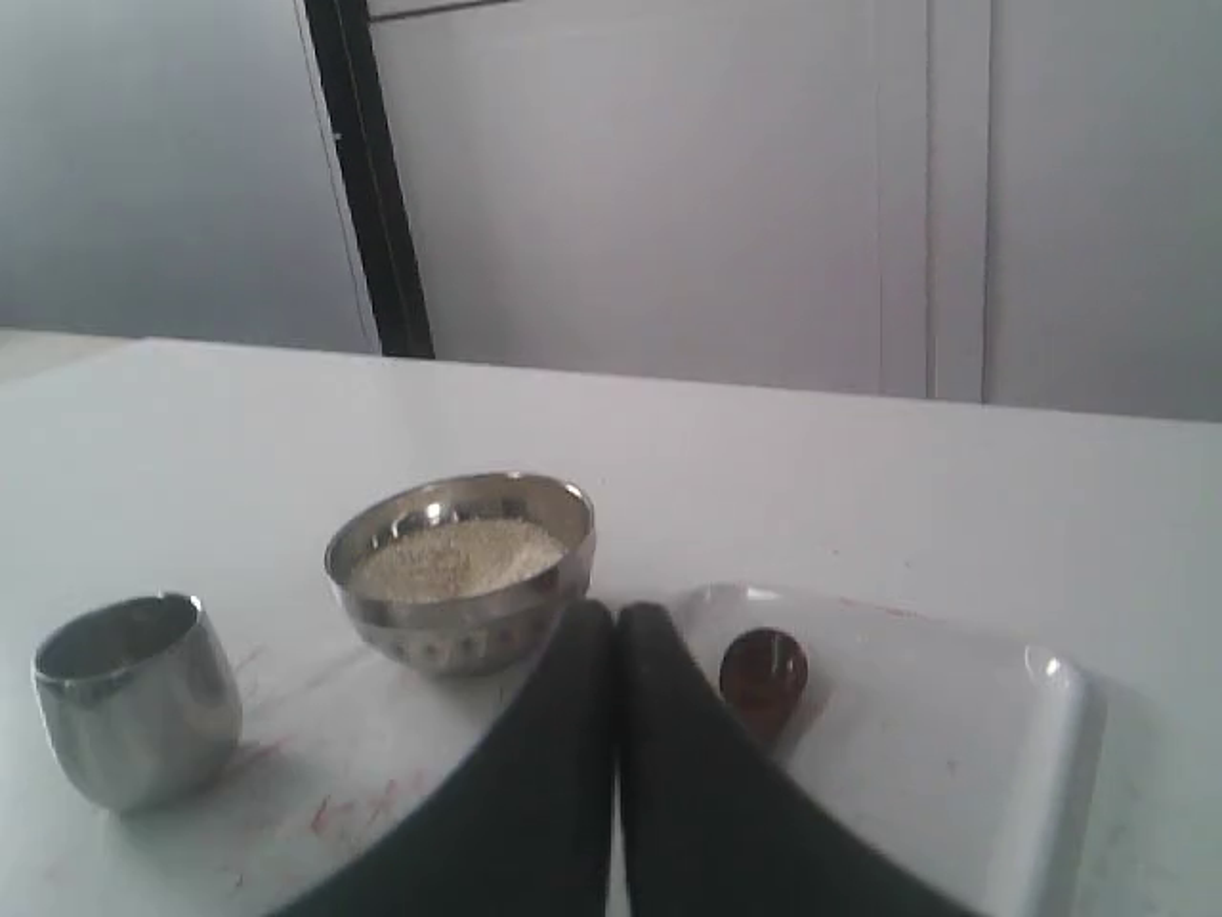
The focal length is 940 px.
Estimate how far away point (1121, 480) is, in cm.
60.7
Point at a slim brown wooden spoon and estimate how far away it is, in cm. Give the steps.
Location: (760, 679)
Endpoints: (723, 660), (797, 703)
Size in pixels = √((797 − 723)² + (703 − 660)²) = 86 px
True size ≈ 3.7 cm
Distance from the camera = focal length × true size / size in pixels = 940 × 3.7 / 86 = 40.4 cm
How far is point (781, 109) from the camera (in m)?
1.154
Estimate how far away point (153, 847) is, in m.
0.396
